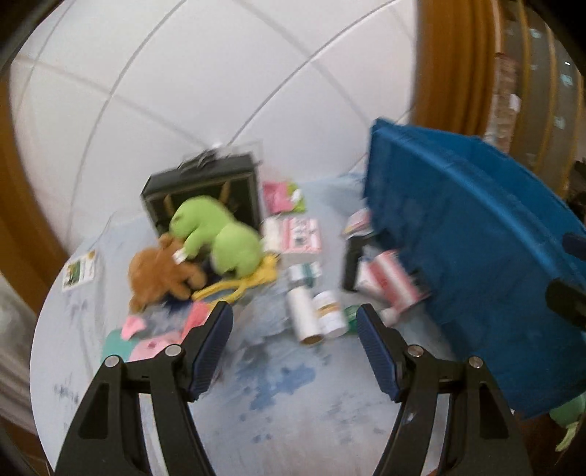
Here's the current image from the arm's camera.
the point at [296, 183] z-depth (millimeters) ... 776
the point at [290, 129] depth (from camera) (millimeters) ... 641
the point at [353, 107] distance from viewpoint (millimeters) ... 640
the point at [271, 140] to the point at [238, 169] depth separation (millimeters) ... 179
